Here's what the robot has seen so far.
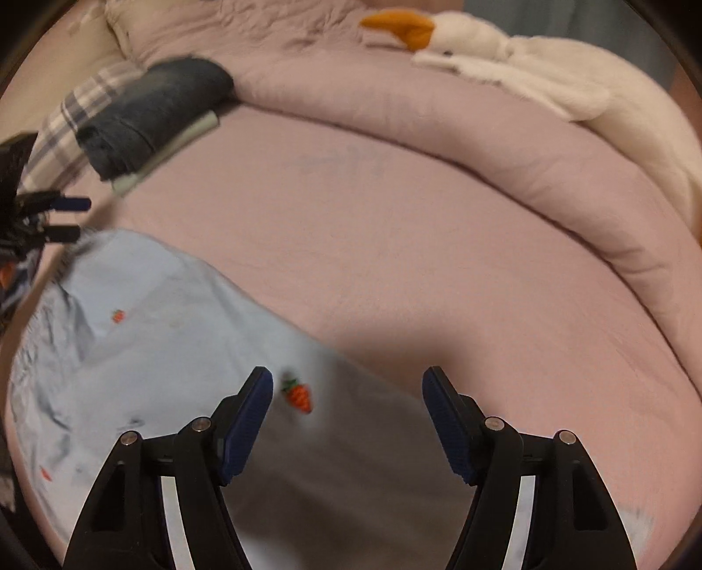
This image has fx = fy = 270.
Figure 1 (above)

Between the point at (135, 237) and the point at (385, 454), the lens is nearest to the point at (385, 454).
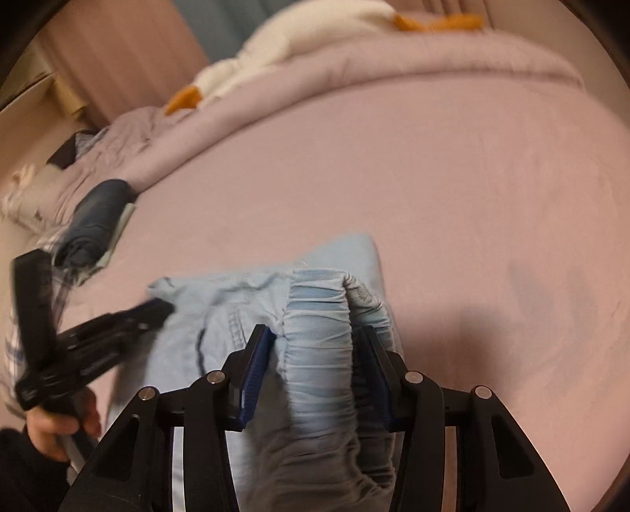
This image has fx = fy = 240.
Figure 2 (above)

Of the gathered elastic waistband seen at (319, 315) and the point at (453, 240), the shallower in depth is the gathered elastic waistband seen at (319, 315).
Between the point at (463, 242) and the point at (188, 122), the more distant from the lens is the point at (188, 122).
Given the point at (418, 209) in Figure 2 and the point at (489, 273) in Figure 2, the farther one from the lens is the point at (418, 209) in Figure 2.
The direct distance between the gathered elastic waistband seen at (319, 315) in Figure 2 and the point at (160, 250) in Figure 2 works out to 30.3 centimetres.
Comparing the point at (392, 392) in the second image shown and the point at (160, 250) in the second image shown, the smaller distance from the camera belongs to the point at (392, 392) in the second image shown.
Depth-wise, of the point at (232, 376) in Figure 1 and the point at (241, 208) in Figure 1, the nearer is the point at (232, 376) in Figure 1.
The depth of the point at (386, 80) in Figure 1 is 21.9 centimetres.
